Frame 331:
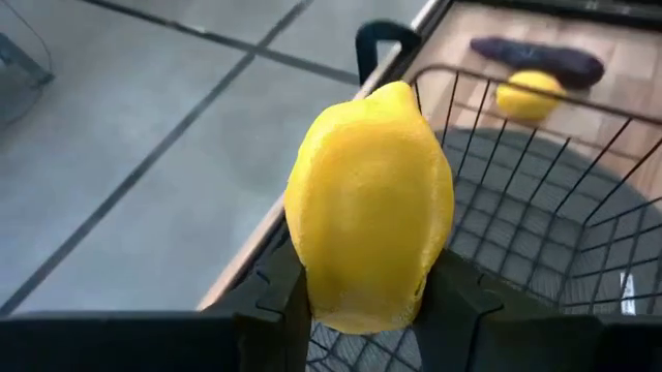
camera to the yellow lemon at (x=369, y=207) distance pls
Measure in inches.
About 3 inches.

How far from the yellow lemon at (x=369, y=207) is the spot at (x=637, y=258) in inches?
About 14 inches.

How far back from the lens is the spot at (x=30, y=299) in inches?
About 55 inches.

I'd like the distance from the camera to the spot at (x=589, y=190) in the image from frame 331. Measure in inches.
About 13 inches.

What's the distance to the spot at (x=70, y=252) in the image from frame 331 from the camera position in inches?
About 58 inches.

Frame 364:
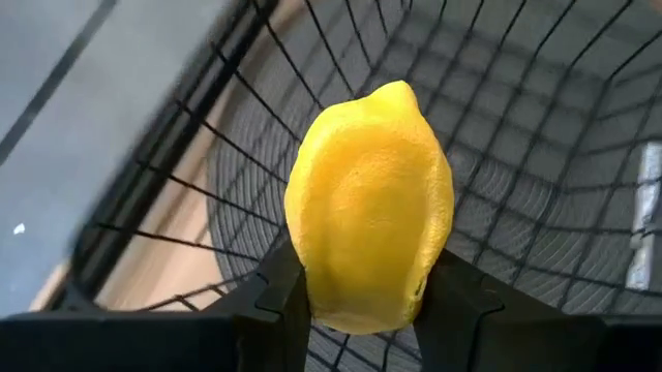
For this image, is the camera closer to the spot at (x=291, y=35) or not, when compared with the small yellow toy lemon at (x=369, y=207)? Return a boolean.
False

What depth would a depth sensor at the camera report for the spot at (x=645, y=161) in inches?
About 9 inches.

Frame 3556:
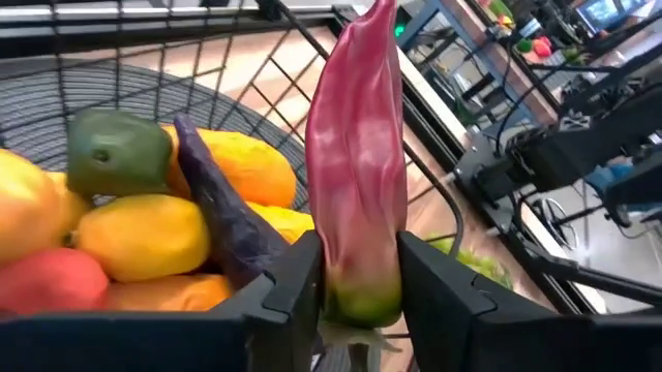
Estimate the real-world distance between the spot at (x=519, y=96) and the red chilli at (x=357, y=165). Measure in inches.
About 62 inches.

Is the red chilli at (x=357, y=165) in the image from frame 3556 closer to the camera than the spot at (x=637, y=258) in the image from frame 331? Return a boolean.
True

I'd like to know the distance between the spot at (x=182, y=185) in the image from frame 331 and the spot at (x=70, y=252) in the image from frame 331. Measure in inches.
About 22 inches.

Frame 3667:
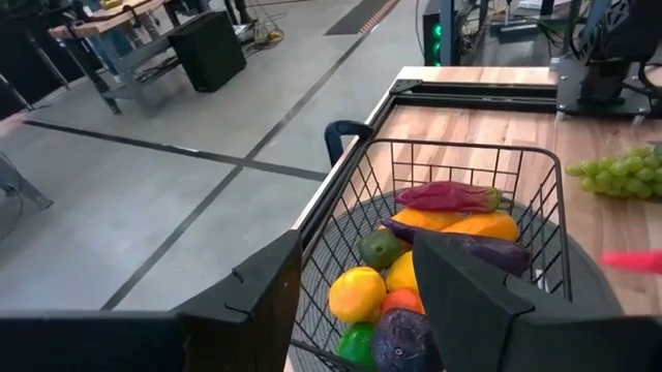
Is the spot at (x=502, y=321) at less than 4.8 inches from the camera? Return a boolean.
True

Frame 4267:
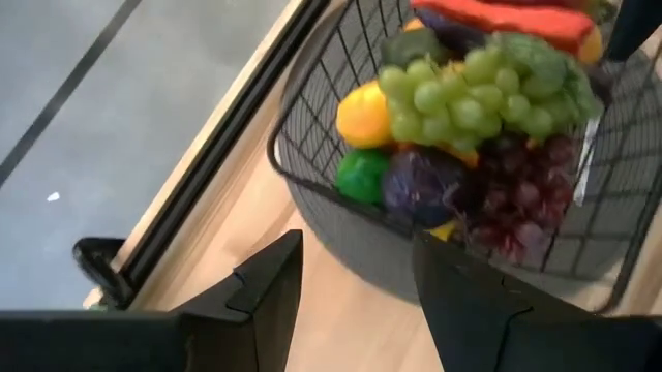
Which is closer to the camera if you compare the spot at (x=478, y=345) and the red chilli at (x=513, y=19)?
The spot at (x=478, y=345).

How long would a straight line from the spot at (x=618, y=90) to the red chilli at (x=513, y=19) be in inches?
About 6 inches.

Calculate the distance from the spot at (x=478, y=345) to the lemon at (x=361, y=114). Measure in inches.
About 8 inches.

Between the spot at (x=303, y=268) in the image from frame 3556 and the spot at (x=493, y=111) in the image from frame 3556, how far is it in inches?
About 118 inches.

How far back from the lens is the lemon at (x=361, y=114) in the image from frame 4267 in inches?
About 10 inches.

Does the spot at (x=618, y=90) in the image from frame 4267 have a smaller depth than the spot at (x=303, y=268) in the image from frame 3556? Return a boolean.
False

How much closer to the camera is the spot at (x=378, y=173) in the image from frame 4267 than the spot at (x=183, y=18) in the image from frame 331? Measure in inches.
81 inches.

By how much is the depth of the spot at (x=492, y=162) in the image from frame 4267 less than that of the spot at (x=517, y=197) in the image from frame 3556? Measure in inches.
12 inches.

